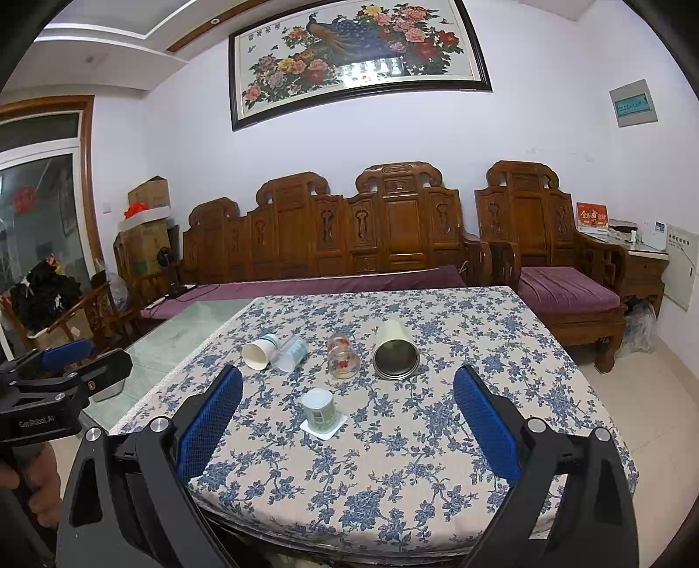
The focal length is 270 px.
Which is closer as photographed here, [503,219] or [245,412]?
[245,412]

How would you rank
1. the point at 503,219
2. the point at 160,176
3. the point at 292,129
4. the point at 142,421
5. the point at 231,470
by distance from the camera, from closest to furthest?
the point at 231,470, the point at 142,421, the point at 503,219, the point at 292,129, the point at 160,176

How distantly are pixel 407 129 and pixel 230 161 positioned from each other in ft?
4.177

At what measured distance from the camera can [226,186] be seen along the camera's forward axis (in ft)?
5.802

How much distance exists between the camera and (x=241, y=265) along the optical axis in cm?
182.7

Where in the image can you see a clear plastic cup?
[290, 353]

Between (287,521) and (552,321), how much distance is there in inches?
43.40

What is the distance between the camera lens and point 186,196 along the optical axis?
1.876 m

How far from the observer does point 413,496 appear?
0.870 ft

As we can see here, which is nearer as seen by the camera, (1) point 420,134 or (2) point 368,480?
(2) point 368,480

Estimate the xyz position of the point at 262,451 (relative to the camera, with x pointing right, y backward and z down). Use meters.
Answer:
(-0.134, -0.357, 0.246)

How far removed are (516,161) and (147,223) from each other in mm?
2664

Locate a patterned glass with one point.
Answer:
[341,355]

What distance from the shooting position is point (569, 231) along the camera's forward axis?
4.008 ft

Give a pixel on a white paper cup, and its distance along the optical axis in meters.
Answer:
(258, 351), 0.578 meters

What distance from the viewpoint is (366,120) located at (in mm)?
1413

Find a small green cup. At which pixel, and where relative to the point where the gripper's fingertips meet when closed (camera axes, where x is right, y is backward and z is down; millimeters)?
(319, 409), offset (-44, -247, 134)

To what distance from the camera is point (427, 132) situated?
1.357m

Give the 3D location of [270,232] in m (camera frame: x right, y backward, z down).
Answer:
(-0.524, -1.734, -0.419)

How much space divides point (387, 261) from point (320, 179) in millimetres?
675

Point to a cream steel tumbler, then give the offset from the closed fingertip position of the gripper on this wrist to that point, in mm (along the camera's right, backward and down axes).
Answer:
[395, 351], offset (93, -390, 74)

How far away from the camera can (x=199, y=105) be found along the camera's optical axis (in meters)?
1.561
